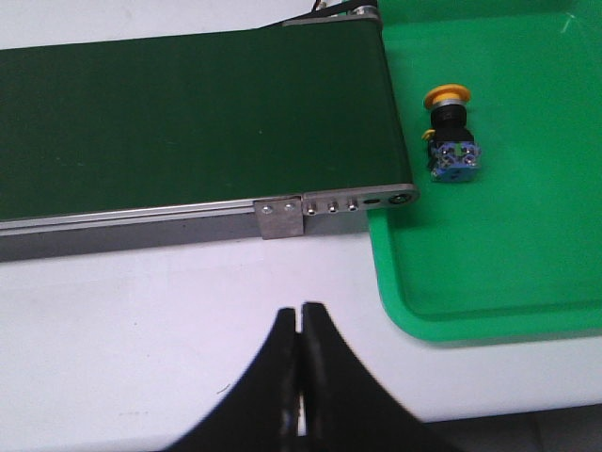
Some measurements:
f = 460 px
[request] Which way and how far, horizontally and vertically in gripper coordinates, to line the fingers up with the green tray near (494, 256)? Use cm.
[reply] 14.8 right / 8.6 down
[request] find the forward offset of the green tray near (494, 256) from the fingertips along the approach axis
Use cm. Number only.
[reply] 23.0
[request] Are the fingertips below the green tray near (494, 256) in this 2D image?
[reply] yes
